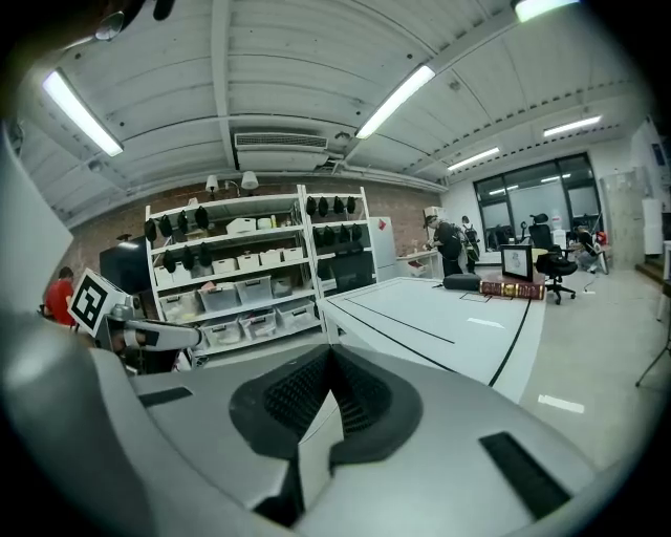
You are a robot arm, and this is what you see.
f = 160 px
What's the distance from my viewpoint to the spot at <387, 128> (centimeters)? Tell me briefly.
The z-distance from the camera to the spot at <387, 128> is 204.1 cm.
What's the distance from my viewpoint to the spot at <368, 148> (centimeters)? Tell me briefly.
The z-distance from the camera to the spot at <368, 148> is 259.4 cm.
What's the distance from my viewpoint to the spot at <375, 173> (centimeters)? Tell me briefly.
The z-distance from the camera to the spot at <375, 173> is 296.9 cm.
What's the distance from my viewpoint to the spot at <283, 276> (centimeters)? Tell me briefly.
The z-distance from the camera to the spot at <283, 276> is 249.9 cm.
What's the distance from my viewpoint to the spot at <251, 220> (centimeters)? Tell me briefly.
The z-distance from the camera to the spot at <251, 220> is 172.6 cm.
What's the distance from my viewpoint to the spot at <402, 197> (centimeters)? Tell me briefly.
The z-distance from the camera to the spot at <402, 197> is 375.3 cm.
